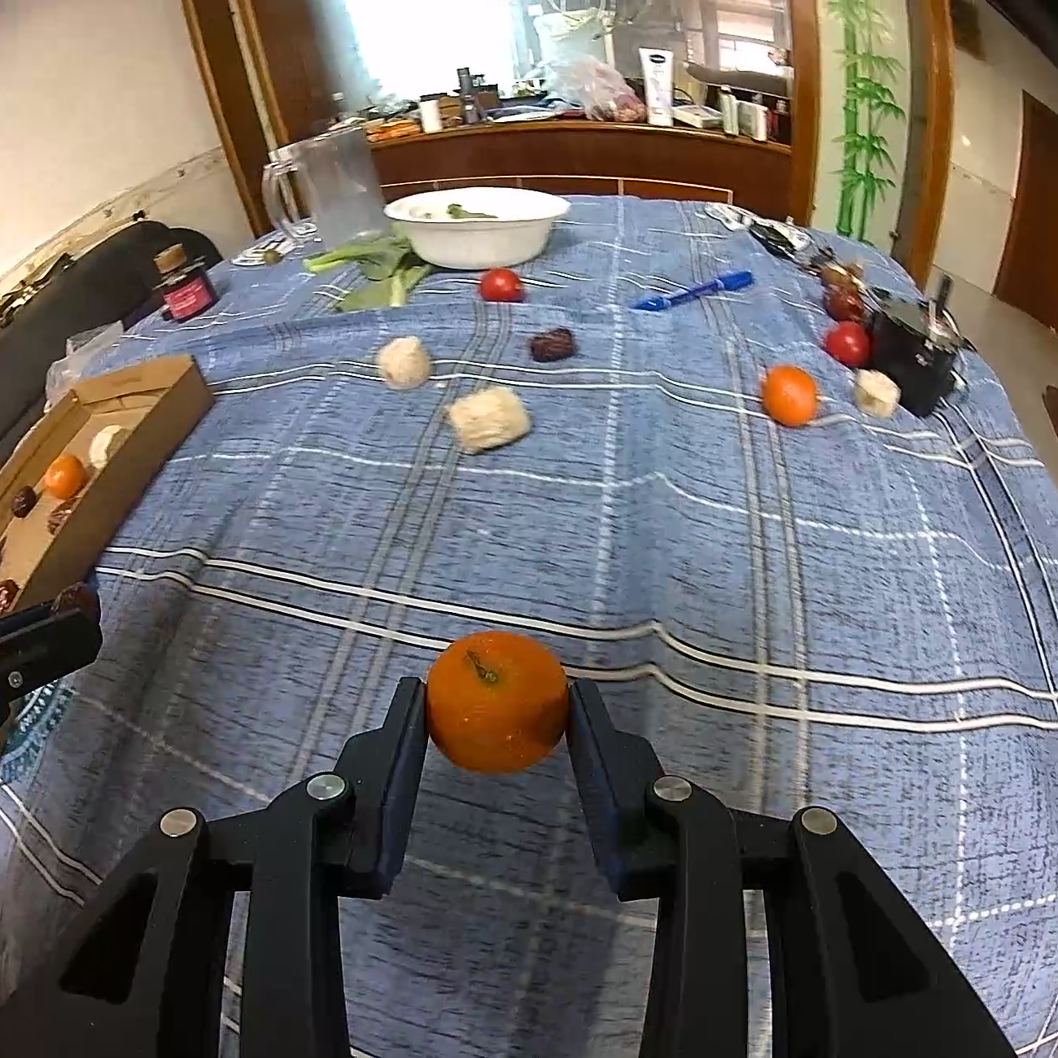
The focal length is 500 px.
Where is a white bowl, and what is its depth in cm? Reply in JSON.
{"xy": [520, 229], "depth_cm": 31.6}
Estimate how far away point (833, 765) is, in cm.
12.3
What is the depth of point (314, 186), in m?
0.371
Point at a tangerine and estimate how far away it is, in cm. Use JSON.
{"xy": [497, 692], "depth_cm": 10.6}
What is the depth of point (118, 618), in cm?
19.8
